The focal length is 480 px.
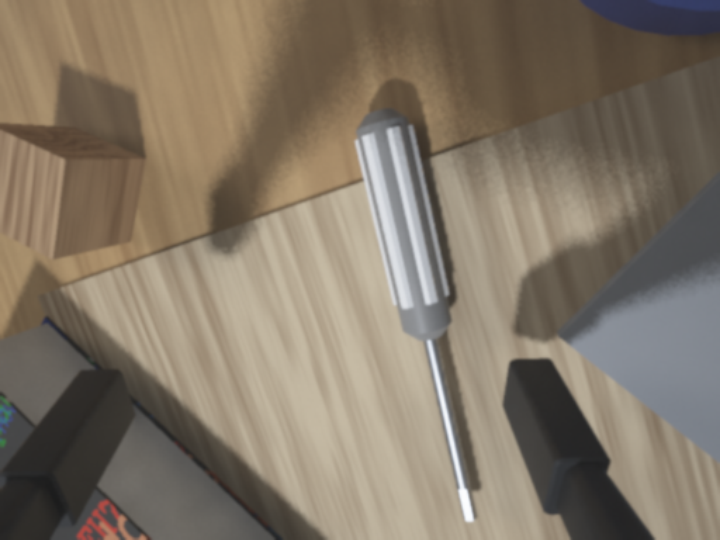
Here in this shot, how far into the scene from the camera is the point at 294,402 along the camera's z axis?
0.15 metres

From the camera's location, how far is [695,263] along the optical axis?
0.10 m

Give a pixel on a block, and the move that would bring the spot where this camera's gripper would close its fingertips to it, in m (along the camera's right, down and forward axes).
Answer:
[66,189], offset (-0.068, -0.048, 0.019)

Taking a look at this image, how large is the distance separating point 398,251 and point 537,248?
35 millimetres

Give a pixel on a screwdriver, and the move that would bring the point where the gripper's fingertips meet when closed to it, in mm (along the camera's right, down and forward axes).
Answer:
(412, 258), offset (22, -29, 7)

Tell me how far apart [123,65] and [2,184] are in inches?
1.91

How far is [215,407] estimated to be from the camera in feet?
0.53

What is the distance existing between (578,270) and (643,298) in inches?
0.59

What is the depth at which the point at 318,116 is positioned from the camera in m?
0.13

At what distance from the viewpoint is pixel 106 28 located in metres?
0.14

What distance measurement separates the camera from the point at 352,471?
0.489ft

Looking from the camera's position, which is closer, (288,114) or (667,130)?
(667,130)

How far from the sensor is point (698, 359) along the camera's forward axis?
0.355 feet

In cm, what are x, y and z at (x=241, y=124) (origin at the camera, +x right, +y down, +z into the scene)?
(-3.4, -4.2, 13.6)

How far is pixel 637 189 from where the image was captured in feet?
0.35

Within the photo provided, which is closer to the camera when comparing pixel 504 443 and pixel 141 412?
pixel 504 443

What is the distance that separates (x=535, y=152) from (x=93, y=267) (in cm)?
14.6

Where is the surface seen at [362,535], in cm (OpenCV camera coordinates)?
(0.1, 8.5, 15.3)
